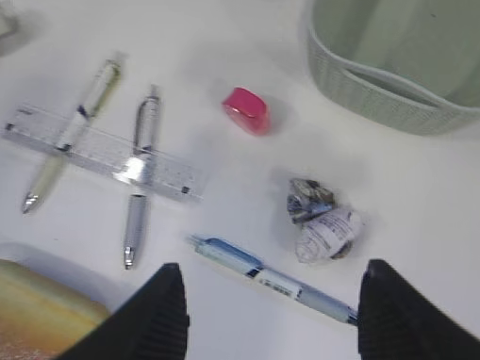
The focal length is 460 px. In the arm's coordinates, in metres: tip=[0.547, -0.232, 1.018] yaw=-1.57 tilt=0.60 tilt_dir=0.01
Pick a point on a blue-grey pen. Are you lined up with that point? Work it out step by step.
Blue-grey pen: at (272, 280)
Where the gripper would land if it went straight down: (266, 262)
Offset right in the picture ≈ 0.004 m
Offset up in the picture ≈ -0.012 m
Picture right, in the arm's axes = (cos(yaw), sin(yaw)) = (cos(-1.57), sin(-1.57)) = (0.001, -1.000)
Picture up, in the arm's axes = (-sin(yaw), cos(yaw)) = (1.000, 0.001)
Move = offset right * picture right + offset up * picture up = 0.004 * (0.001, -1.000) + (-0.012) * (1.000, 0.001) = (-0.012, -0.004) m
Target = tip + move = (0.547, -0.232) + (-0.012, -0.004) = (0.535, -0.236) m
Length of the move = sqrt((-0.012)^2 + (-0.004)^2) = 0.013 m
Lined up (within 0.02 m)? 0.013 < 0.02, so yes
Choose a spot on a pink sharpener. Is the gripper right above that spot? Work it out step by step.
Pink sharpener: at (245, 110)
Where the gripper would land if it went straight down: (266, 262)
Offset right in the picture ≈ -0.015 m
Offset up in the picture ≈ 0.113 m
Picture right, in the arm's axes = (cos(yaw), sin(yaw)) = (cos(-1.57), sin(-1.57)) = (0.001, -1.000)
Picture up, in the arm's axes = (-sin(yaw), cos(yaw)) = (1.000, 0.001)
Move = offset right * picture right + offset up * picture up = -0.015 * (0.001, -1.000) + 0.113 * (1.000, 0.001) = (0.113, 0.015) m
Target = tip + move = (0.547, -0.232) + (0.113, 0.015) = (0.660, -0.217) m
Length of the move = sqrt(0.113^2 + 0.015^2) = 0.114 m
Lined up (within 0.02 m)? 0.114 >= 0.02, so no
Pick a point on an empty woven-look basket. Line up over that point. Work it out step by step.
Empty woven-look basket: at (394, 91)
Where the gripper would land if it went straight down: (266, 262)
Offset right in the picture ≈ 0.085 m
Offset up in the picture ≈ 0.111 m
Picture right, in the arm's axes = (cos(yaw), sin(yaw)) = (cos(-1.57), sin(-1.57)) = (0.001, -1.000)
Picture up, in the arm's axes = (-sin(yaw), cos(yaw)) = (1.000, 0.001)
Move = offset right * picture right + offset up * picture up = 0.085 * (0.001, -1.000) + 0.111 * (1.000, 0.001) = (0.111, -0.085) m
Target = tip + move = (0.547, -0.232) + (0.111, -0.085) = (0.658, -0.317) m
Length of the move = sqrt(0.111^2 + (-0.085)^2) = 0.140 m
Lined up before moving (within 0.02 m)? 0.140 >= 0.02, so no
